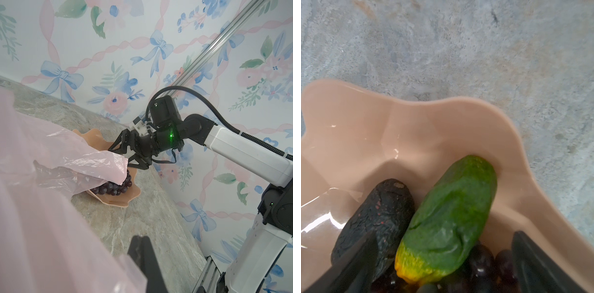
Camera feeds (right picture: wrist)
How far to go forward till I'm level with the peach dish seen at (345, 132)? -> 5.2 cm
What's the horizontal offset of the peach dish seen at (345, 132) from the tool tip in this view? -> left by 7.8 cm
